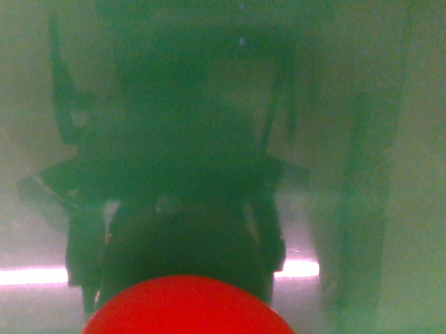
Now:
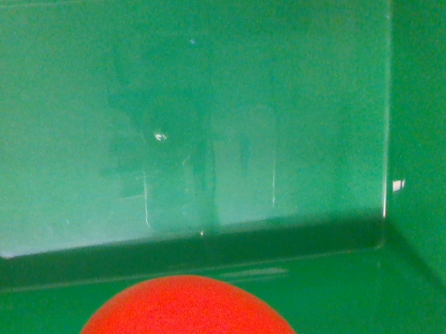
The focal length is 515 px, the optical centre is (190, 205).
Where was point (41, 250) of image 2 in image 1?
out of view
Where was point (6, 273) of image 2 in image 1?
out of view
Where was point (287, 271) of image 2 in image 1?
out of view
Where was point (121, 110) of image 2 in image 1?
[71, 154]
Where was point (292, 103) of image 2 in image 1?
out of view
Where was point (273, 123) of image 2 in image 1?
[438, 184]
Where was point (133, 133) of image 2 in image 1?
[101, 207]
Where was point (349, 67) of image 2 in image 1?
out of view
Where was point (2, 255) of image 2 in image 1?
out of view
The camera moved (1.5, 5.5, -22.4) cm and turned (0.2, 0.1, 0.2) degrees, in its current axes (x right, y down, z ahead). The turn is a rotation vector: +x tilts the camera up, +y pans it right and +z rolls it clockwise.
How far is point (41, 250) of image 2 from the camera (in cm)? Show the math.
Same point in image 1: out of view, so can't triangulate
Estimated depth ≈ 40.8 cm
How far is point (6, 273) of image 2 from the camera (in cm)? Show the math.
Same point in image 1: out of view, so can't triangulate
Estimated depth ≈ 41.2 cm
